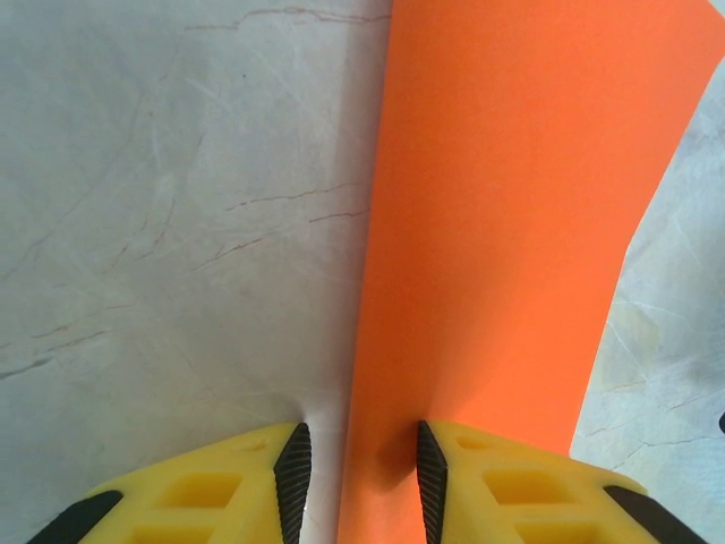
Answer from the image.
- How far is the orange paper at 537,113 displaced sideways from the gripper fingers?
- Right 3.7 cm.
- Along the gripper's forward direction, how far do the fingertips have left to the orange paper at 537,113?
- 2.9 cm.
